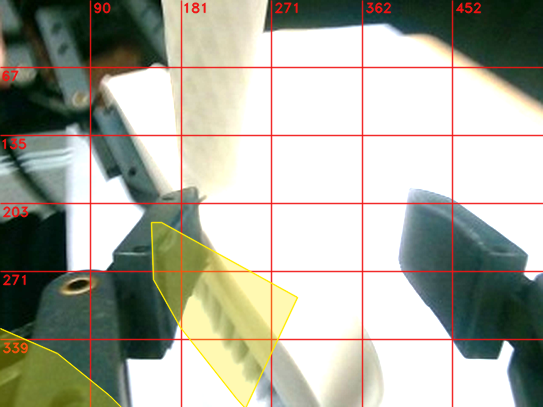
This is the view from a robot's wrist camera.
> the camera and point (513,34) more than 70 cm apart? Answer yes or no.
Yes
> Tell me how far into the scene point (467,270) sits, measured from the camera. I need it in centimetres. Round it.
8 cm
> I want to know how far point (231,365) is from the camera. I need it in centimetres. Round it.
21 cm
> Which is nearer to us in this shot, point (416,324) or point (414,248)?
Point (414,248)
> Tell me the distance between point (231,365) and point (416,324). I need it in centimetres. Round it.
12 cm
